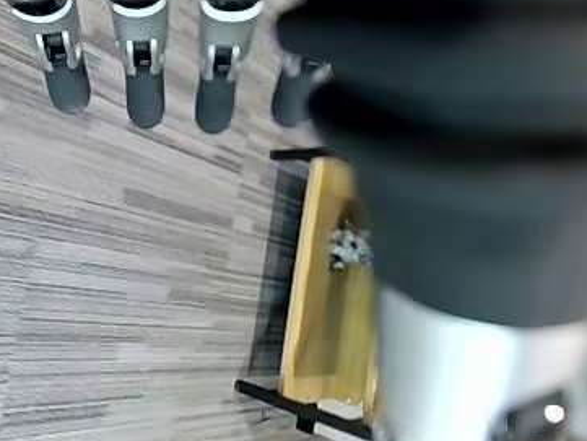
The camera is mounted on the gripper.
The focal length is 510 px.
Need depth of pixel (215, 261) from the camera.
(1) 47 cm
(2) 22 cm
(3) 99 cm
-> 3
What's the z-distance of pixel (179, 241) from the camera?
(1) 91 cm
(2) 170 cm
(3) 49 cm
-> 1
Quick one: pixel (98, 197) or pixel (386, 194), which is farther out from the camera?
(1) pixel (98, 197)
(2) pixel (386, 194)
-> 1
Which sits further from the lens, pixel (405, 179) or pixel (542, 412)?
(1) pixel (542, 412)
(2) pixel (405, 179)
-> 1
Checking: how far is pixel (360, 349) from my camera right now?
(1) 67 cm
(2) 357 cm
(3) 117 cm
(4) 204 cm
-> 3
